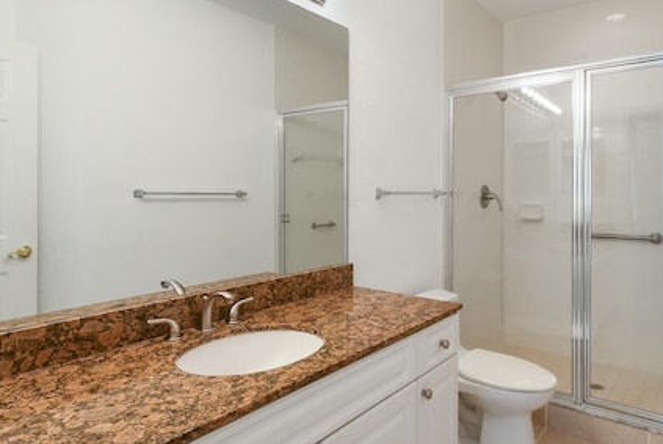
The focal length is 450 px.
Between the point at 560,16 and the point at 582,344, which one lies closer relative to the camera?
the point at 582,344

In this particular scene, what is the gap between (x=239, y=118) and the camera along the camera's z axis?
60.6 inches

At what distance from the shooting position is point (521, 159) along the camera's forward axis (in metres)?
2.66

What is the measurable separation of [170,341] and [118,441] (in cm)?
54

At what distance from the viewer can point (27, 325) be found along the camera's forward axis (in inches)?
43.5

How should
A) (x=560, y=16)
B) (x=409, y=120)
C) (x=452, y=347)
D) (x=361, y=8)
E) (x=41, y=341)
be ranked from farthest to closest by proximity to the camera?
(x=560, y=16) → (x=409, y=120) → (x=361, y=8) → (x=452, y=347) → (x=41, y=341)

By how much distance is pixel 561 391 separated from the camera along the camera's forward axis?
241 cm

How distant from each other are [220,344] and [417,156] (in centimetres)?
153

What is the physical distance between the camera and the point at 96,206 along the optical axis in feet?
4.02

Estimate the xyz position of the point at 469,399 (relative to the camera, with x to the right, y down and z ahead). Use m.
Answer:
(0.67, 0.84, 2.18)

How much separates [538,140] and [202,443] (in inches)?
94.7

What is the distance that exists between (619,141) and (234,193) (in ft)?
6.96

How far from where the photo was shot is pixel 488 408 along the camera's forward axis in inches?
81.1

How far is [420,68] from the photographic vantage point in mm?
2424

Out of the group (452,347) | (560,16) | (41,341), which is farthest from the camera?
(560,16)

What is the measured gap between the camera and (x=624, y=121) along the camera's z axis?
2.37 metres

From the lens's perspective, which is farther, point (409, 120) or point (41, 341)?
point (409, 120)

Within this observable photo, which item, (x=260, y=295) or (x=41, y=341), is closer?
(x=41, y=341)

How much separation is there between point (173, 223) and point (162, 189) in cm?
11

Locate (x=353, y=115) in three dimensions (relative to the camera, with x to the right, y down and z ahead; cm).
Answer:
(10, -48, 197)

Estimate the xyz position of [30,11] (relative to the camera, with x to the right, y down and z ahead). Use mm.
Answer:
(-687, -486, 1060)

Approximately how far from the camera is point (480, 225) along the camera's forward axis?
275 centimetres

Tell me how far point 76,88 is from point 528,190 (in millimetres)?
2354
